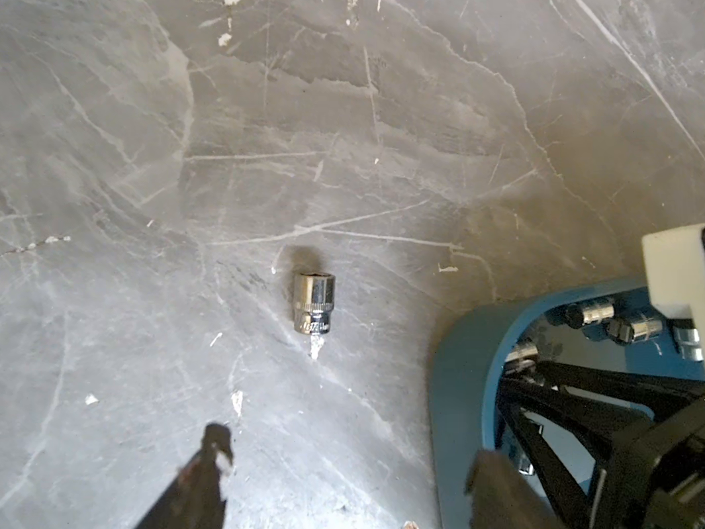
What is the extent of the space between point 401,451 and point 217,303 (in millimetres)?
118

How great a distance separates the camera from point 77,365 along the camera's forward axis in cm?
18.4

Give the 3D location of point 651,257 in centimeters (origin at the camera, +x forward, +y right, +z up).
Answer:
(14.5, 9.5, 0.3)

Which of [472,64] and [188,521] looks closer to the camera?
[188,521]

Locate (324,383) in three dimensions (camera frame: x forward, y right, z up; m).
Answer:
(0.223, -0.014, -0.054)

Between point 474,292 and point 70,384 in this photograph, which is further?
point 474,292

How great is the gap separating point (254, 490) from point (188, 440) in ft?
0.125

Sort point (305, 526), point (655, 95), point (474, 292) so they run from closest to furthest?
point (305, 526) → point (474, 292) → point (655, 95)

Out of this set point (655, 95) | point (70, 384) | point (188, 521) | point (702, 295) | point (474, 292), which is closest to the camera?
point (188, 521)

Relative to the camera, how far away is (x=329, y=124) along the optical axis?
226 mm

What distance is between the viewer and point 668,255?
5.53 inches

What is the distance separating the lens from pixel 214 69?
205 millimetres

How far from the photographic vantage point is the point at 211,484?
89 mm

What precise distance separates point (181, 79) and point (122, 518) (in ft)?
0.591

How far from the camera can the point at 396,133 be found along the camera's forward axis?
240mm

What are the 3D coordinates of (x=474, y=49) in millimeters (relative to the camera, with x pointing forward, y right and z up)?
(261, 74, 122)

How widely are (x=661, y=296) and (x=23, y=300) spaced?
23.2 cm

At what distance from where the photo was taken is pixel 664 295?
0.471ft

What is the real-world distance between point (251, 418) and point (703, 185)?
35.2 centimetres

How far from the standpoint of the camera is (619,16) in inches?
12.10

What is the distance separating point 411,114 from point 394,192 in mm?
44

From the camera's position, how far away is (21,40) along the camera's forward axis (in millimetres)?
176

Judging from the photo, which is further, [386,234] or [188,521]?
[386,234]
